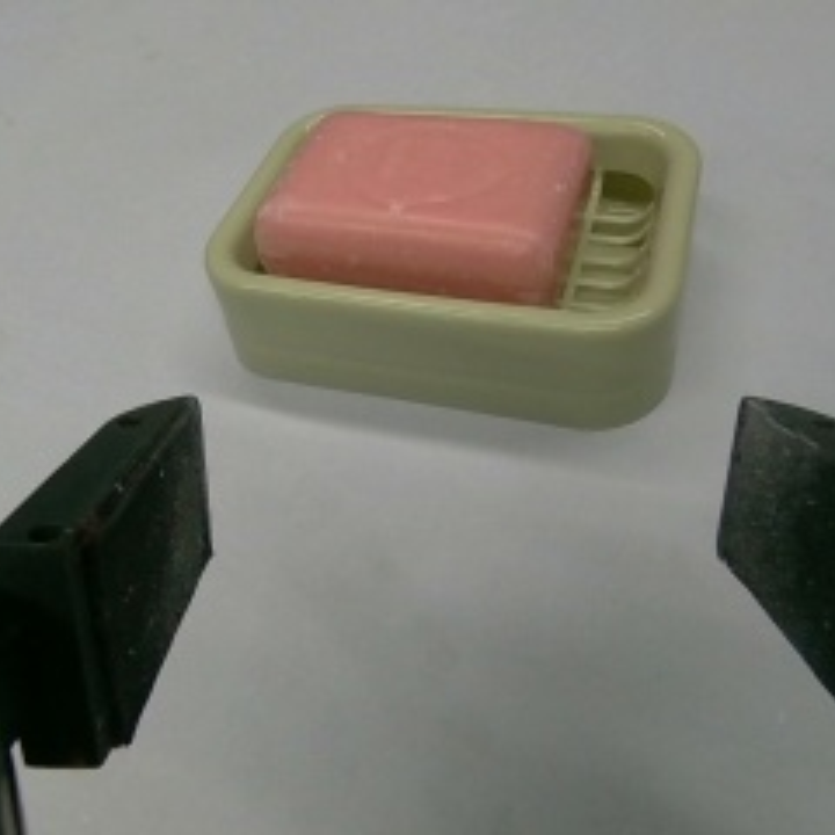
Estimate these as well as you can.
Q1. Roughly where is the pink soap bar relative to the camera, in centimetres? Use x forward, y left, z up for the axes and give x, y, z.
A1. (18.0, -0.5, 5.1)

